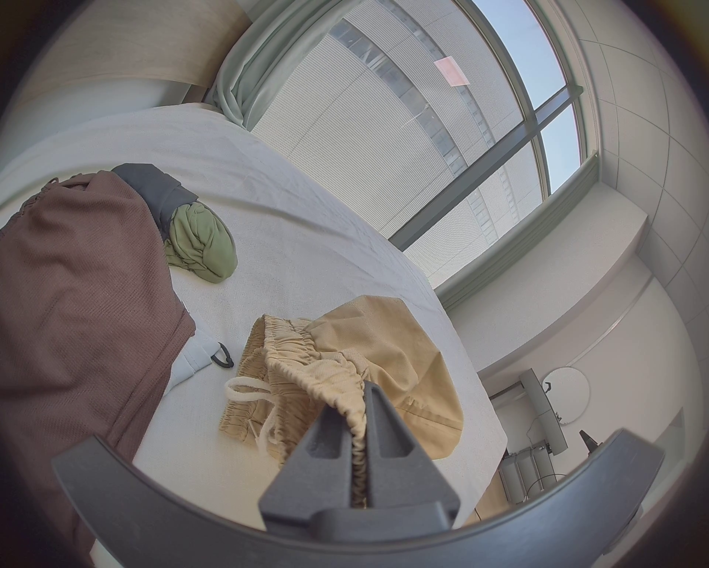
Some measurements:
<question>Could you figure out which of the spot at pixel (412,156) and the spot at pixel (342,268) is farther away? Return JSON.</question>
<answer>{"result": "spot at pixel (412,156)"}</answer>
<question>Camera-to-spot at pixel (336,231) range in metres? Return JSON.</question>
<answer>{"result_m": 0.690}</answer>
<question>What is the depth value of the spot at pixel (451,307) in metres? Return JSON.</question>
<answer>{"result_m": 2.020}</answer>
<question>From this vantage point, how far off is the spot at pixel (387,219) in metres? Return JSON.</question>
<answer>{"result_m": 1.465}</answer>
<question>Estimate the camera's range to the spot at pixel (273,230). (Unit: metres) Return JSON.</question>
<answer>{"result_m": 0.409}</answer>
<question>What is the Euclidean distance between the spot at pixel (342,268) and the spot at pixel (387,219) in metres? Return JSON.</question>
<answer>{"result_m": 1.076}</answer>
<question>Distance of the spot at pixel (529,290) from the lens in metres? Return JSON.</question>
<answer>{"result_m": 1.528}</answer>
